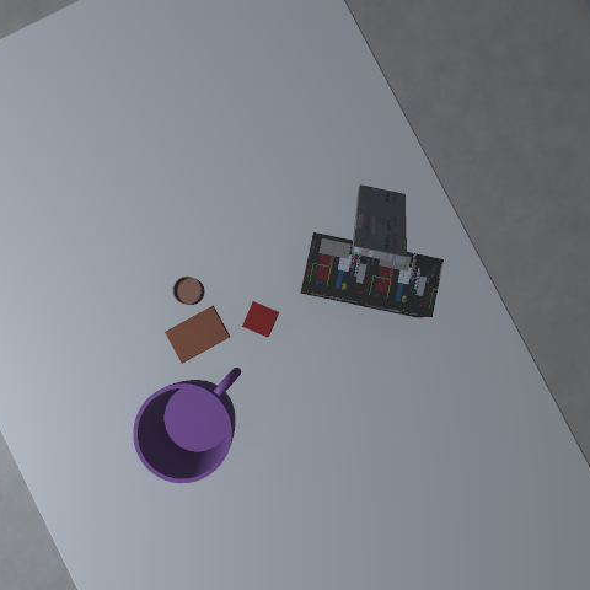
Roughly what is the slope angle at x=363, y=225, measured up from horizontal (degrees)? 49 deg
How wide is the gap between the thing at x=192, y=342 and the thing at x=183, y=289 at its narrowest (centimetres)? 1.1 centimetres
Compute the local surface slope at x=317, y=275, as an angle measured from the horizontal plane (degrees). 0 deg
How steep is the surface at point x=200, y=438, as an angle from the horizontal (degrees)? 0 deg
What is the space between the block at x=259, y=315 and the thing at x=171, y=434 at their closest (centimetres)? 4.3 centimetres
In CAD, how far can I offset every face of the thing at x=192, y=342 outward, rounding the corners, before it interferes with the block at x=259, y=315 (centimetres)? 2.0 centimetres
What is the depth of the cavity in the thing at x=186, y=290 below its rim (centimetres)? 2.2 centimetres
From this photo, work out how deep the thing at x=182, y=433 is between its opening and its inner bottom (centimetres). 9.5 centimetres
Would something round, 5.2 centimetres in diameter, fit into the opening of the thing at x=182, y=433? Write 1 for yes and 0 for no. 1
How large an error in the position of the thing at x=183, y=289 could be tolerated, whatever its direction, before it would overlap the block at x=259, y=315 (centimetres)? 5.7 centimetres
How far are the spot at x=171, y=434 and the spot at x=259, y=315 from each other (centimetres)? 17.3 centimetres
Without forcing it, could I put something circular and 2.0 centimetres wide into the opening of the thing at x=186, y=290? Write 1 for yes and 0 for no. 1
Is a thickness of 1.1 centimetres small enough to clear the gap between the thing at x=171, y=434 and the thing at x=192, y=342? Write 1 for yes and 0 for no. 1
